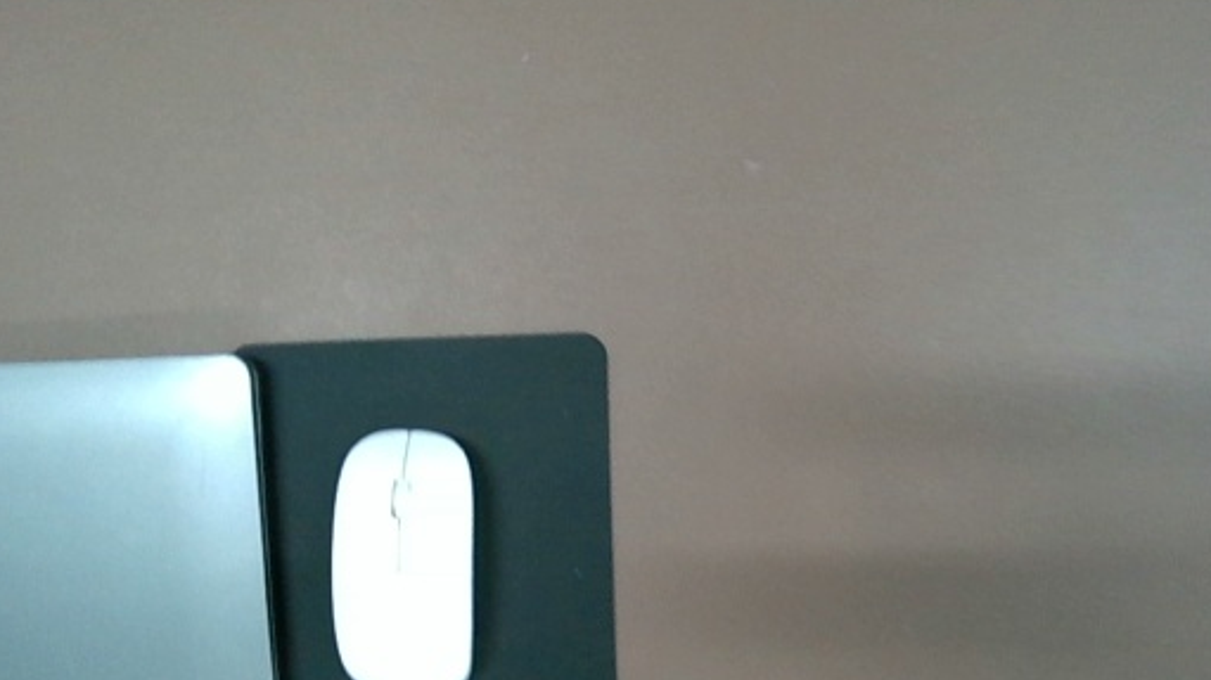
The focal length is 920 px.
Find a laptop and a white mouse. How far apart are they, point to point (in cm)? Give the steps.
Laptop: pixel (65, 650), depth ≈ 39.6 cm
White mouse: pixel (404, 515), depth ≈ 37.8 cm
Offset across the image ≈ 16.4 cm
Depth offset = 39.6 - 37.8 = 1.8 cm
Total distance = √(offset across the image² + depth offset²) = √(16.4² + 1.8²) = 16.5 cm
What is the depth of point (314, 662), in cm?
40.1
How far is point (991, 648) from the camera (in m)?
0.383
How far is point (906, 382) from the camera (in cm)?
37.6
